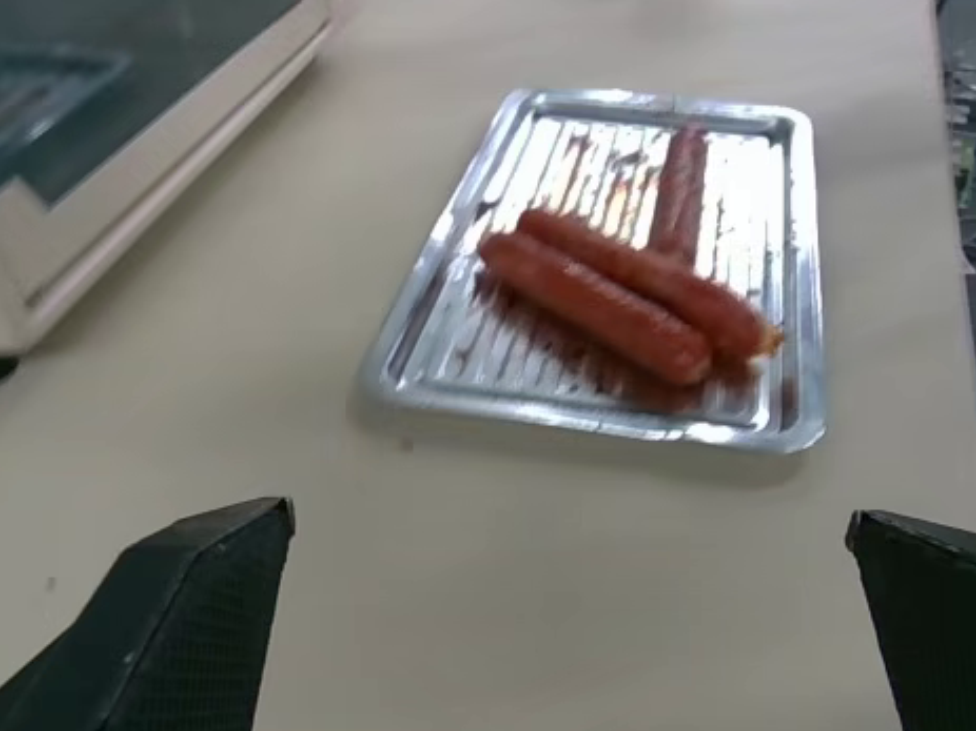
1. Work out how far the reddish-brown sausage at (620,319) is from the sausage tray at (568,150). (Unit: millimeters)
Looks like 159 millimeters.
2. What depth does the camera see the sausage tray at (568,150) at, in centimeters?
It's 41 centimeters away.
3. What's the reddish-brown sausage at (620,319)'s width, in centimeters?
It's about 2 centimeters across.
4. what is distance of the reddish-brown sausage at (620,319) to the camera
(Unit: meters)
Its depth is about 0.29 meters.
